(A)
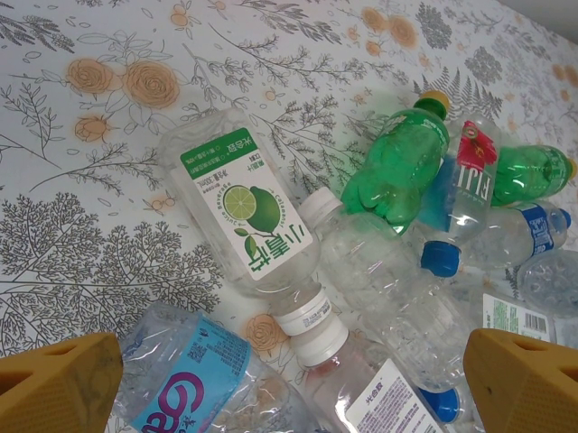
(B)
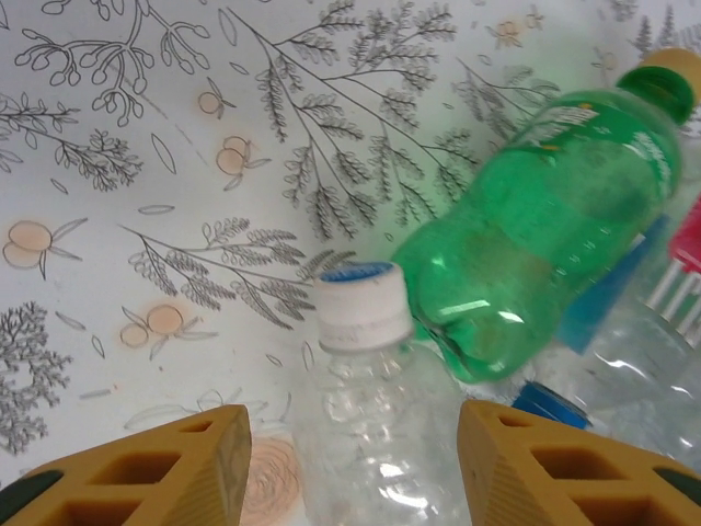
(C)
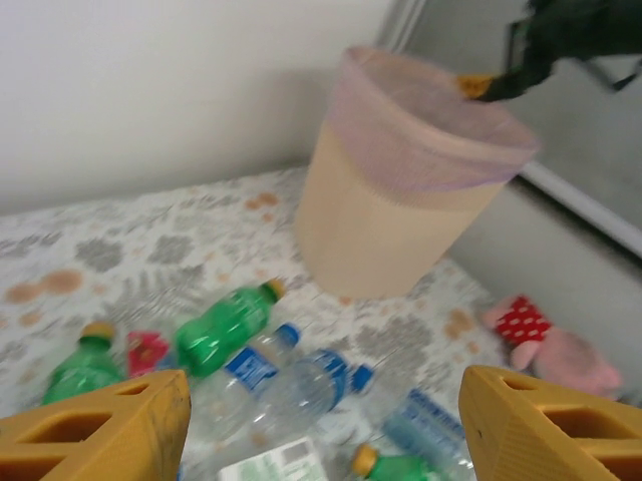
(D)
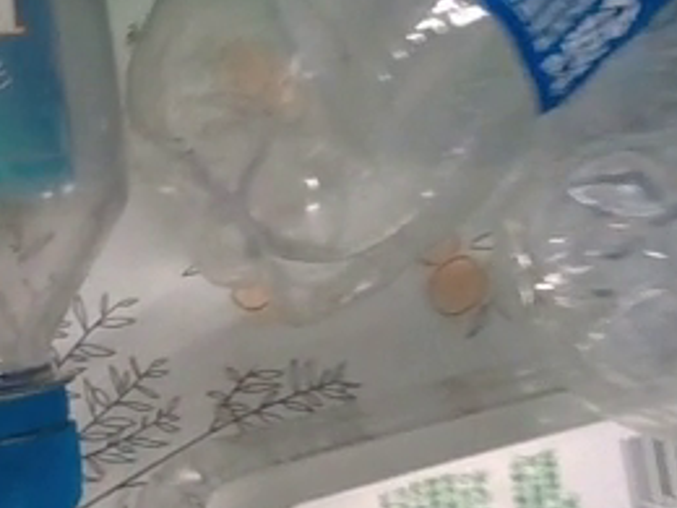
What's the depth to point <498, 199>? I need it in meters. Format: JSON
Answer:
{"answer_m": 0.169}
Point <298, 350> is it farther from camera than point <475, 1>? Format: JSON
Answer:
{"answer": true}
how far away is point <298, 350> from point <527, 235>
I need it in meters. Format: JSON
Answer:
{"answer_m": 0.053}
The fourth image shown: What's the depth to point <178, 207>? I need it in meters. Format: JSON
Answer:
{"answer_m": 0.176}
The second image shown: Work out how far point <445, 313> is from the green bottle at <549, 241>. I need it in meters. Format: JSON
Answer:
{"answer_m": 0.042}
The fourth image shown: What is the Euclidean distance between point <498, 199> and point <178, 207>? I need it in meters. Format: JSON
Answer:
{"answer_m": 0.052}
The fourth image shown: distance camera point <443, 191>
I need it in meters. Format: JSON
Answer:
{"answer_m": 0.162}
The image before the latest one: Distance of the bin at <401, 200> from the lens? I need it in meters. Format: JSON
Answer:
{"answer_m": 0.472}
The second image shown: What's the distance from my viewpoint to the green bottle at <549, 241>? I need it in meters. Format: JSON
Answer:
{"answer_m": 0.142}
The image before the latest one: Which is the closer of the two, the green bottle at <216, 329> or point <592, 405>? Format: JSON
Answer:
{"answer": "point <592, 405>"}
